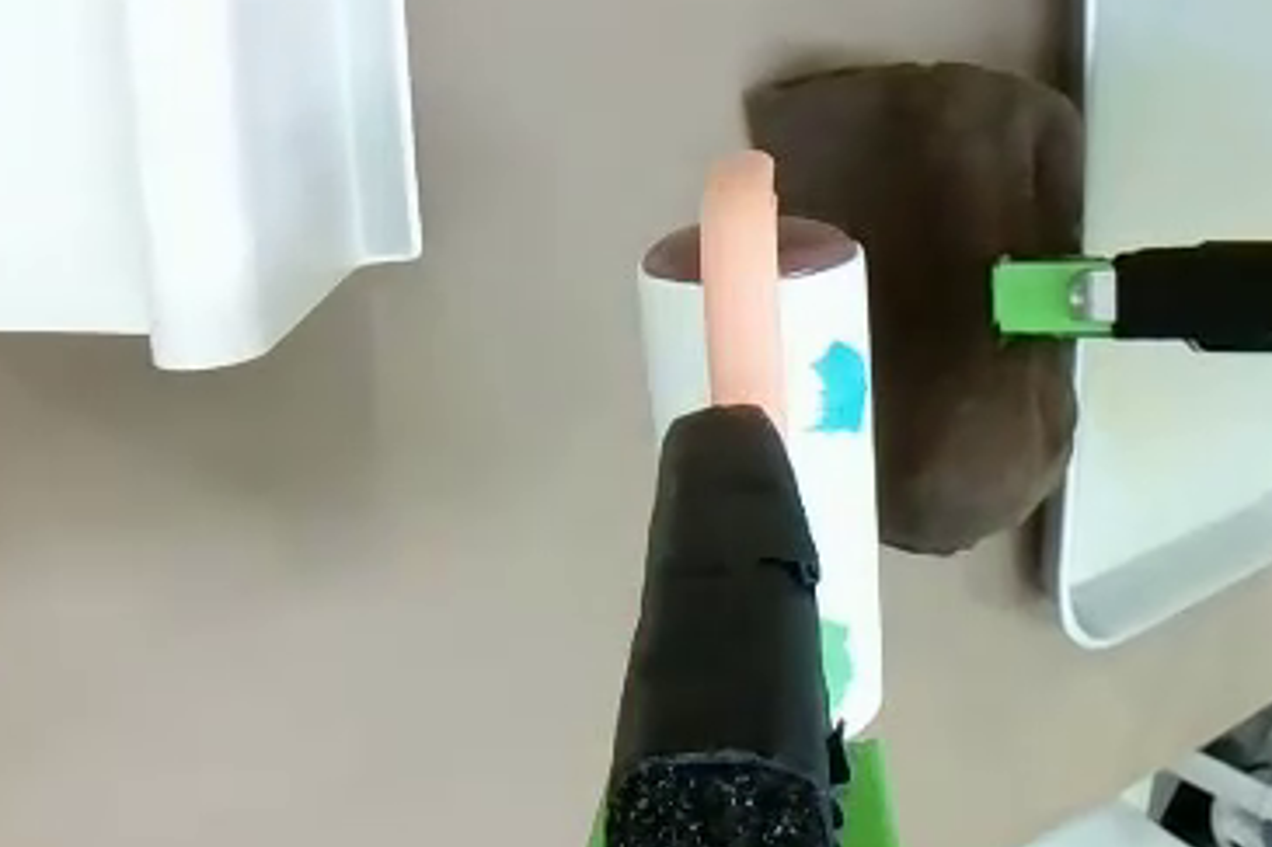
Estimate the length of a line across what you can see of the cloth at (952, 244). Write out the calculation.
Actual span: about 15.0 cm
Opposite edges: (896, 69), (1037, 503)
Span in the image = sqrt((1037 - 896)^2 + (503 - 69)^2) = 456 px
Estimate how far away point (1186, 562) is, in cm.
67.0
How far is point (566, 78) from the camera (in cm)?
38.0
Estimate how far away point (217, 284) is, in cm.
24.6
